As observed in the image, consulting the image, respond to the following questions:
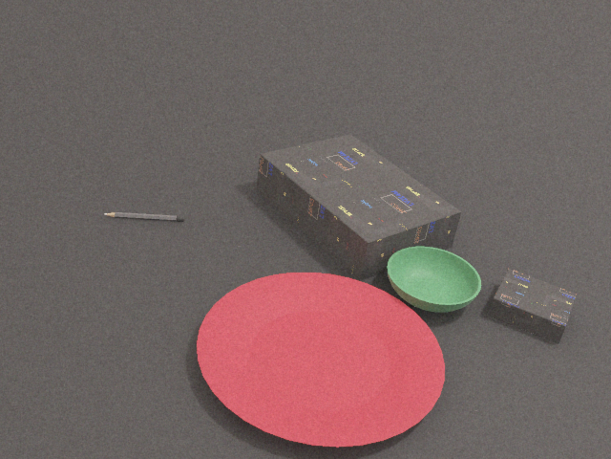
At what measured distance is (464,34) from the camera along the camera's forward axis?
174.1cm

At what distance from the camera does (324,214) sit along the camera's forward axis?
0.920 metres

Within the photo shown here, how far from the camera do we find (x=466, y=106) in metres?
1.383

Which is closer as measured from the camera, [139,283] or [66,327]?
[66,327]

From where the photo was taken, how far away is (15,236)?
0.885 meters

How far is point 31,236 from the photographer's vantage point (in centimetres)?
88.9

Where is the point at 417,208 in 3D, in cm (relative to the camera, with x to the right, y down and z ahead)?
(14.2, -2.6, 93.9)

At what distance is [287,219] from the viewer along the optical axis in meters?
0.987

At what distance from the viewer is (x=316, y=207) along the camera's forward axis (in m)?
0.930

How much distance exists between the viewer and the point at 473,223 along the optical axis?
1037mm

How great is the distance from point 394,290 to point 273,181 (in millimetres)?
230

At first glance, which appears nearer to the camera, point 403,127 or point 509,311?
point 509,311

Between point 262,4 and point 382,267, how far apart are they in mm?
1015

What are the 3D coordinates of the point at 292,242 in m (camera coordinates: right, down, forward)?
(-0.016, 0.016, 0.944)

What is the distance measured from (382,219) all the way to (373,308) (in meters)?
0.125

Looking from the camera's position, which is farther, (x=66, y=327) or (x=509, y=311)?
(x=509, y=311)

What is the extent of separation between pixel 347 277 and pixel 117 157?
40.3 cm
